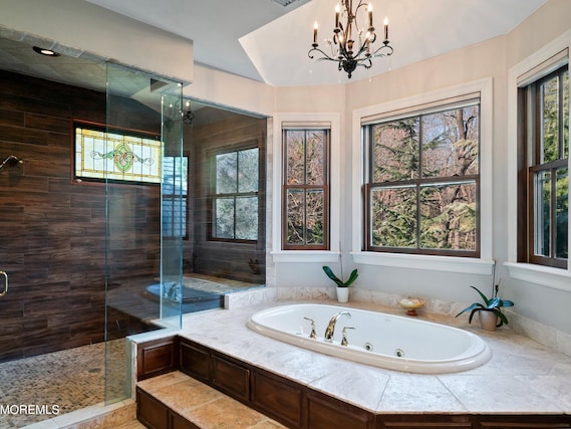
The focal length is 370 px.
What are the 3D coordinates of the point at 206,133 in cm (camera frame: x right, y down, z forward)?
(-89, -91, 409)

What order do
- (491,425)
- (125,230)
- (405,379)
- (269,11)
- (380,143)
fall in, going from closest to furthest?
(491,425)
(405,379)
(269,11)
(125,230)
(380,143)

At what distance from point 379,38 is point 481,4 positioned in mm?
831

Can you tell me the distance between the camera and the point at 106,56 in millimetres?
2508

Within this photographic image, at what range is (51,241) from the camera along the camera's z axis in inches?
137

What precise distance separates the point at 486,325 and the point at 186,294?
2.63 m

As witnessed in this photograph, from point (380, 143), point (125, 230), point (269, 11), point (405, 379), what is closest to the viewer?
point (405, 379)

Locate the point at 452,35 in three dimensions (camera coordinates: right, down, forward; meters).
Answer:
(1.43, -1.53, 3.18)

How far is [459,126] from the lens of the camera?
3313 mm

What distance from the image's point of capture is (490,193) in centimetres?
303

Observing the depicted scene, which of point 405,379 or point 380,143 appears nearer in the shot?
point 405,379

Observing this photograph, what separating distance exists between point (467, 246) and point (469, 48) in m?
1.70

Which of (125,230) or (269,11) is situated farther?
(125,230)

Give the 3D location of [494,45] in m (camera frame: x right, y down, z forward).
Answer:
(1.70, -1.38, 3.03)

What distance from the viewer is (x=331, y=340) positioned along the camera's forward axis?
2.86 m

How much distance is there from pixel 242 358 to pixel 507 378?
1521 millimetres

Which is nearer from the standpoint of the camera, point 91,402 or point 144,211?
point 91,402

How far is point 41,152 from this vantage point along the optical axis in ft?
11.2

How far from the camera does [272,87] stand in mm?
3979

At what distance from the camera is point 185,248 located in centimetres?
411

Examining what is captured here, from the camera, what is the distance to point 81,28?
7.76 feet

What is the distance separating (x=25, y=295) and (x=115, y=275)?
1.09 metres

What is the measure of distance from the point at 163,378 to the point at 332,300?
1.85 metres
